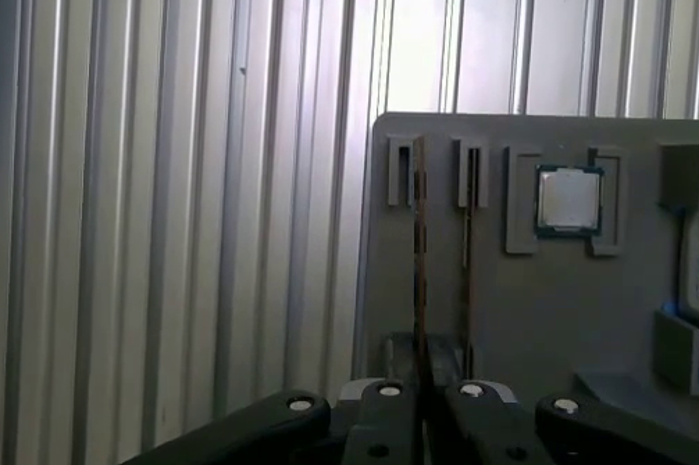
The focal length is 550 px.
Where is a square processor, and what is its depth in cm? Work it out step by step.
Pixel: (567, 206)
Edges: (568, 236), (570, 166)
Apparent size = √((570 − 568)² + (236 − 166)²) = 70 px
True size ≈ 3.7 cm
Depth = focal length × true size / apparent size = 550 × 3.7 / 70 = 29.1 cm
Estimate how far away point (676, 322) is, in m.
0.282
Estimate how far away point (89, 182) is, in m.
0.307
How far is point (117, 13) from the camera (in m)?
0.303
